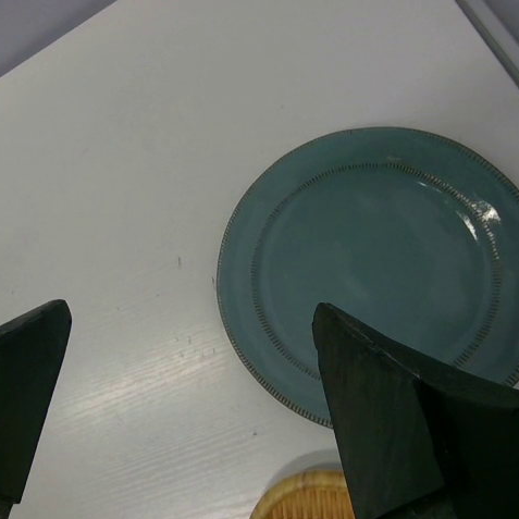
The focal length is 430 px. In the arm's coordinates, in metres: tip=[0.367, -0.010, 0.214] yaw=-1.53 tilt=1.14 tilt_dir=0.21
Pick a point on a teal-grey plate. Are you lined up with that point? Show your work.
Teal-grey plate: at (381, 261)
Going straight down, the gripper lands at: (287, 337)
Offset right in the image ~ 0.070 m
Offset up in the image ~ 0.053 m
Image right, in the arm's axes = (cos(yaw), sin(yaw)) = (cos(-1.53), sin(-1.53)) = (0.041, -0.999)
Image up, in the arm's axes = (-sin(yaw), cos(yaw)) = (0.999, 0.041)
Move = offset right * image right + offset up * image up = 0.070 * (0.041, -0.999) + 0.053 * (0.999, 0.041) = (0.056, -0.068) m
Goal = tip + move = (0.367, -0.010) + (0.056, -0.068) = (0.423, -0.078) m
Length of the move = sqrt(0.056**2 + (-0.068)**2) = 0.088 m
Lined up (within 0.02 m)? 0.088 >= 0.02, so no
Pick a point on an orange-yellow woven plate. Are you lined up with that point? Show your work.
Orange-yellow woven plate: at (305, 503)
Going straight down, the gripper lands at: (287, 337)
Offset right in the image ~ 0.008 m
Offset up in the image ~ -0.112 m
Image right, in the arm's axes = (cos(yaw), sin(yaw)) = (cos(-1.53), sin(-1.53)) = (0.041, -0.999)
Image up, in the arm's axes = (-sin(yaw), cos(yaw)) = (0.999, 0.041)
Move = offset right * image right + offset up * image up = 0.008 * (0.041, -0.999) + (-0.112) * (0.999, 0.041) = (-0.112, -0.013) m
Goal = tip + move = (0.367, -0.010) + (-0.112, -0.013) = (0.255, -0.023) m
Length of the move = sqrt((-0.112)**2 + (-0.013)**2) = 0.113 m
Lined up (within 0.02 m)? 0.113 >= 0.02, so no
